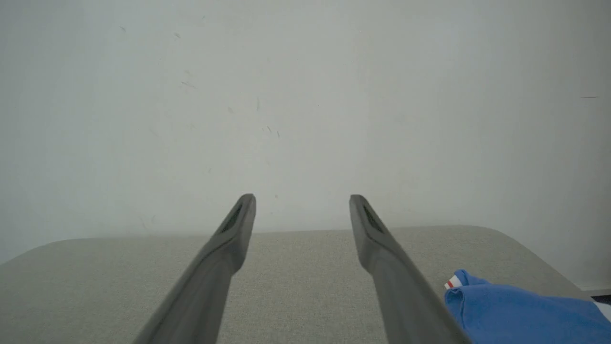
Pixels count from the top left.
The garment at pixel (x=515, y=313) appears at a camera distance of 0.228 m.
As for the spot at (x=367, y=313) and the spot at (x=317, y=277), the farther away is the spot at (x=317, y=277).
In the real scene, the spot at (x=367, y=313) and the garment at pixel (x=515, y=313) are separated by 0.151 m, point to point.
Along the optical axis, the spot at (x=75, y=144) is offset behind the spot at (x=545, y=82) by 0.147 m.
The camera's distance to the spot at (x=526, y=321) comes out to 0.220 m.
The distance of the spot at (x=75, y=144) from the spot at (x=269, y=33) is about 0.567 m.
